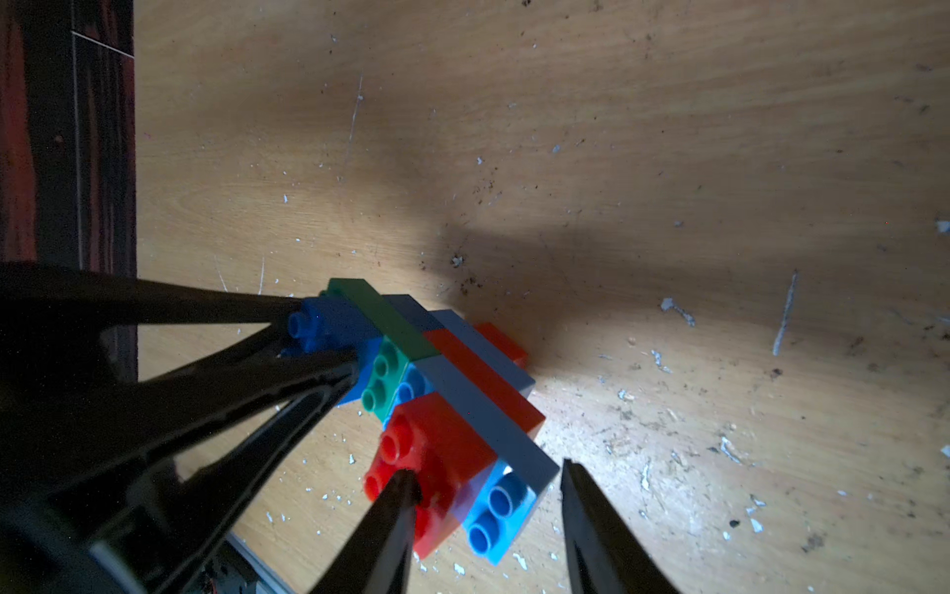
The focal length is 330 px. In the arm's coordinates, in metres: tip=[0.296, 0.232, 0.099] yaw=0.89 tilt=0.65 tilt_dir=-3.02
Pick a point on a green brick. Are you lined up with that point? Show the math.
Green brick: at (391, 364)
Going straight down, the gripper lands at: (482, 484)
Offset right in the picture: about -0.045 m
Offset up in the picture: about 0.025 m
Picture right, in the arm's axes = (cos(yaw), sin(yaw)) = (cos(0.89), sin(0.89)) = (0.629, 0.777)
Picture up, in the arm's axes = (-sin(yaw), cos(yaw)) = (-0.777, 0.629)
Move = offset right * picture right + offset up * picture up = -0.045 * (0.629, 0.777) + 0.025 * (-0.777, 0.629) = (-0.048, -0.019) m
Goal = tip + move = (0.296, 0.232) + (-0.048, -0.019) = (0.248, 0.213) m
Length of the move = sqrt((-0.048)^2 + (-0.019)^2) = 0.052 m
Lined up (within 0.02 m)? 0.052 >= 0.02, so no
